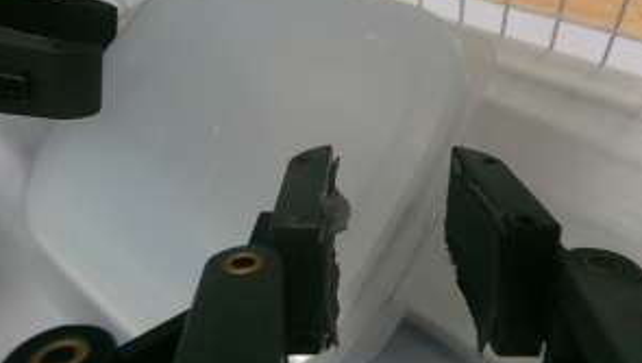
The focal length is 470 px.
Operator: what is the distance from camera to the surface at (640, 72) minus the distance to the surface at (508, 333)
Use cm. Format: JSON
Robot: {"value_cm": 15}
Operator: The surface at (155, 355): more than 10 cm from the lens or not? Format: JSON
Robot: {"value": false}
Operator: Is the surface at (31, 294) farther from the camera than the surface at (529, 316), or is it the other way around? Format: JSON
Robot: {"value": "surface at (31, 294)"}
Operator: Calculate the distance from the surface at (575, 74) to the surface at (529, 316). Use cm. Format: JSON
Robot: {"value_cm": 18}
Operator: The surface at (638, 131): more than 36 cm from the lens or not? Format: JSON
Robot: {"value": false}
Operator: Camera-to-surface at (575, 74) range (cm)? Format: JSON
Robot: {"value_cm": 22}
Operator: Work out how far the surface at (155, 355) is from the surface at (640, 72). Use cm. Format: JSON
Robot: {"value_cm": 25}
